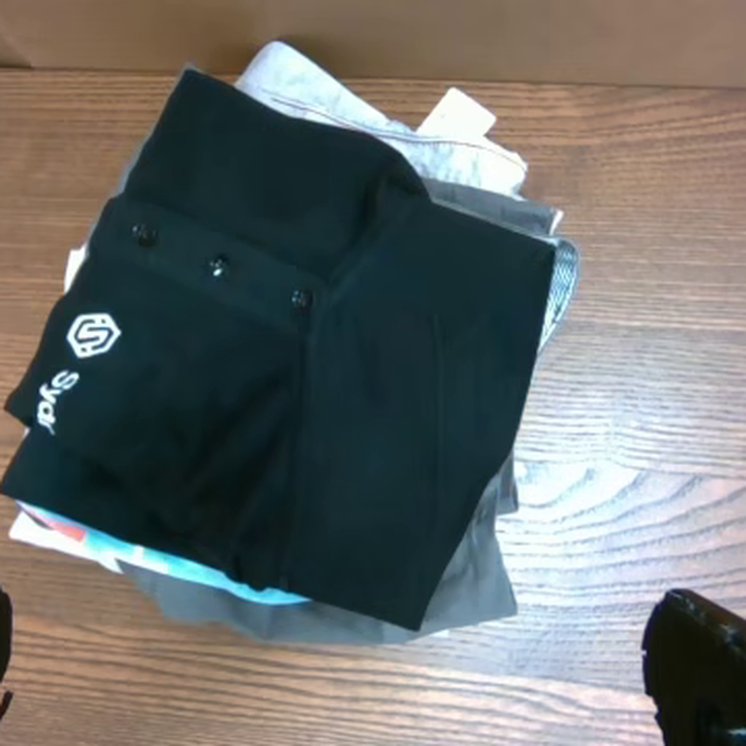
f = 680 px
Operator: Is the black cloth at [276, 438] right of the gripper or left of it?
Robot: left
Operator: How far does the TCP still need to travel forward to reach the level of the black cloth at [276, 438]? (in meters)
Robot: 0.176 meters
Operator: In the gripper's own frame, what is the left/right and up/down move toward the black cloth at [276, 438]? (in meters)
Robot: left: 0.023 meters, down: 0.079 meters
